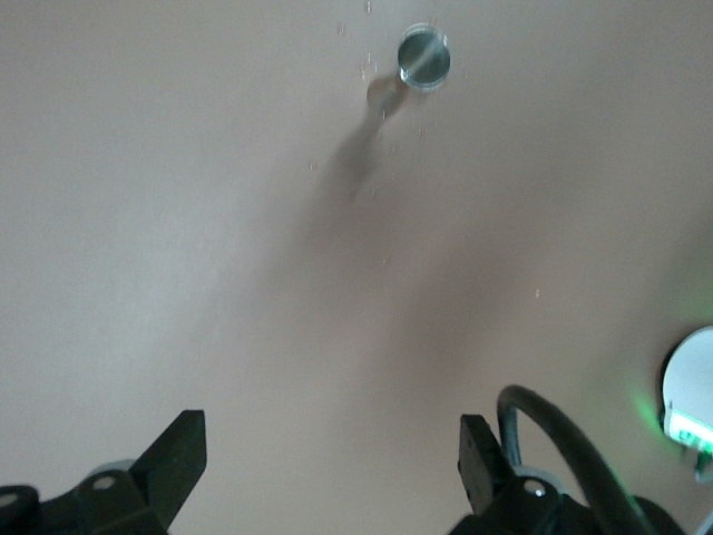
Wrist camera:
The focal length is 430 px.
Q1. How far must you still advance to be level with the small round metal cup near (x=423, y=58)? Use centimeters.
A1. 22.0

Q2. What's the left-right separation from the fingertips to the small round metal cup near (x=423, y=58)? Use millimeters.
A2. 64 right

